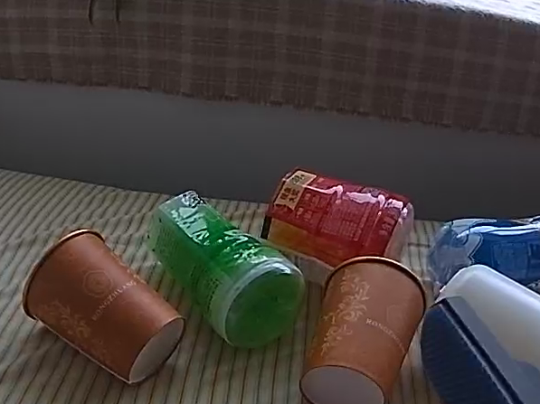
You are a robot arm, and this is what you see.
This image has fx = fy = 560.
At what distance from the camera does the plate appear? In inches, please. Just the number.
can't see any plate
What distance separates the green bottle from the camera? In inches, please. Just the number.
13.0
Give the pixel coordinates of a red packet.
(338, 219)
